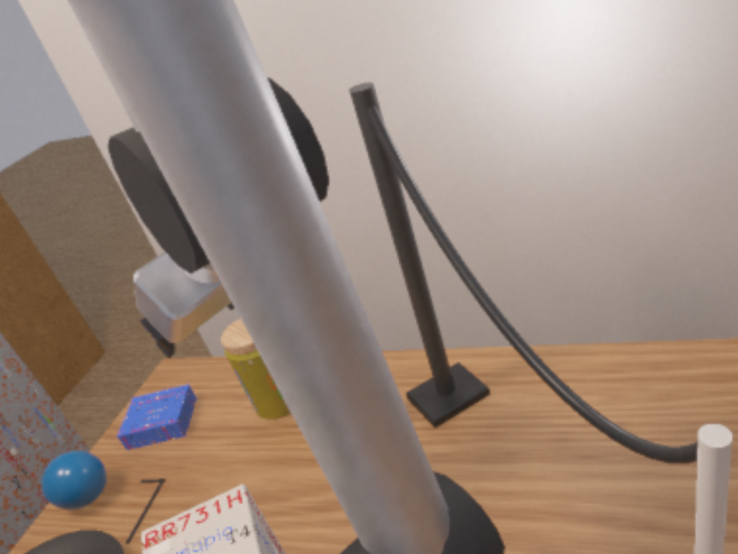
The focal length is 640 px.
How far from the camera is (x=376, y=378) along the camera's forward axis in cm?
37.1

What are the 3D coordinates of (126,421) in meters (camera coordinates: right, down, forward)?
(-0.309, 0.188, 0.853)

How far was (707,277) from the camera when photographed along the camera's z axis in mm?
783

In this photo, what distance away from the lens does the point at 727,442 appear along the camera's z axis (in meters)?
0.326

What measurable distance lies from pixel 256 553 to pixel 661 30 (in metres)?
0.619

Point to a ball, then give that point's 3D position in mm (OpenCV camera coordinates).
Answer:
[74, 481], at (-327, 232, 745)

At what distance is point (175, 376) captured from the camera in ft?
3.144

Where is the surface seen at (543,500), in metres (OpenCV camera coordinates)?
(0.171, 0.220, 0.599)

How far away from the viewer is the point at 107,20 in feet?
0.918

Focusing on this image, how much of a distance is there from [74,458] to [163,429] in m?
0.104

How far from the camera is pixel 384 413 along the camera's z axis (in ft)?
1.234

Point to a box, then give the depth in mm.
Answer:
(157,417), 841 mm

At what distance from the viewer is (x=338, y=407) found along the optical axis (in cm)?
36.1

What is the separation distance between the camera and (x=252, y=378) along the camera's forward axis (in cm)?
77.3
